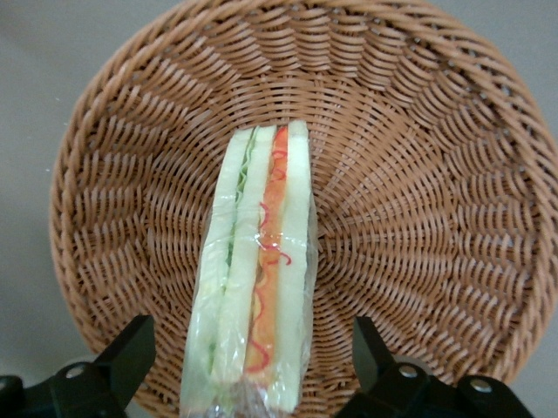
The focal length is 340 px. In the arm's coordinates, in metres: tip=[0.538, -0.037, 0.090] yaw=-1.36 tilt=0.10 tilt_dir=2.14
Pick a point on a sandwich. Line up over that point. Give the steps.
Sandwich: pixel (257, 271)
Where the gripper would land: (256, 321)
Offset right in the picture ~ 0.002 m
Offset up in the picture ~ 0.028 m
Picture right, in the arm's axes = (cos(yaw), sin(yaw)) = (cos(-1.36), sin(-1.36)) = (0.209, -0.978)
Picture up, in the arm's axes = (-sin(yaw), cos(yaw)) = (0.978, 0.209)
Move = offset right * picture right + offset up * picture up = 0.002 * (0.209, -0.978) + 0.028 * (0.978, 0.209) = (0.028, 0.004) m
Target = tip + move = (0.538, -0.037) + (0.028, 0.004) = (0.566, -0.033) m
Length of the move = sqrt(0.028**2 + 0.004**2) = 0.028 m
Already lined up (within 0.02 m)? 0.028 >= 0.02, so no
